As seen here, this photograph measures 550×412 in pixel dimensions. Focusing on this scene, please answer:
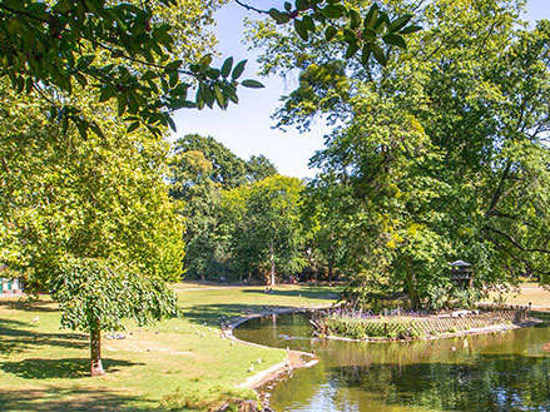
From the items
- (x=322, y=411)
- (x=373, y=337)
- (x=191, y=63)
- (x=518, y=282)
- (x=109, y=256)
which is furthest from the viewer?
(x=518, y=282)

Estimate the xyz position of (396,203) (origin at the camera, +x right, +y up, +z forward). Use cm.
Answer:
(628, 9, 3418)

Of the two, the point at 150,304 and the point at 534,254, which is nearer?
the point at 150,304

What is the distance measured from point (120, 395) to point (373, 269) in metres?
19.2

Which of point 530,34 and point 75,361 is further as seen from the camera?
point 530,34

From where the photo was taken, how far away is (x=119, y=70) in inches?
228

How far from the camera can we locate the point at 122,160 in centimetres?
2161

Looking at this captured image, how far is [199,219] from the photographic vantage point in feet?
268

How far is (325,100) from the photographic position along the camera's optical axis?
36860 millimetres

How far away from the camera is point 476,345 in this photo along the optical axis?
105ft

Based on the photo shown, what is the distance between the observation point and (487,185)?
37956 mm

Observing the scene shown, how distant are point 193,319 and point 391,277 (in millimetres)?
12215

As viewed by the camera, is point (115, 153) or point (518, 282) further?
point (518, 282)

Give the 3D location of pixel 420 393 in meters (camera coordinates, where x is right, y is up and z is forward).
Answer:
(4.56, -5.91, 20.40)

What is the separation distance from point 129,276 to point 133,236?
5.90 ft

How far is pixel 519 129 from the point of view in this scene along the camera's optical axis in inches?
1426

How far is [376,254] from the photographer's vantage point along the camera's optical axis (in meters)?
35.2

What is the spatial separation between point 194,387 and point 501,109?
24340 mm

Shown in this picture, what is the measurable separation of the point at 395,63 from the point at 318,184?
756 centimetres

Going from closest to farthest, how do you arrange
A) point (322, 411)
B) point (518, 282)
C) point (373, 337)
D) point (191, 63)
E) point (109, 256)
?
point (191, 63), point (322, 411), point (109, 256), point (373, 337), point (518, 282)

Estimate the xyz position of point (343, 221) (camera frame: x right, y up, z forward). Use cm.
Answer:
(365, -83, 3476)

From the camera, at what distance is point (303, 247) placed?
79390mm

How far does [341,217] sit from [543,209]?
10700 millimetres
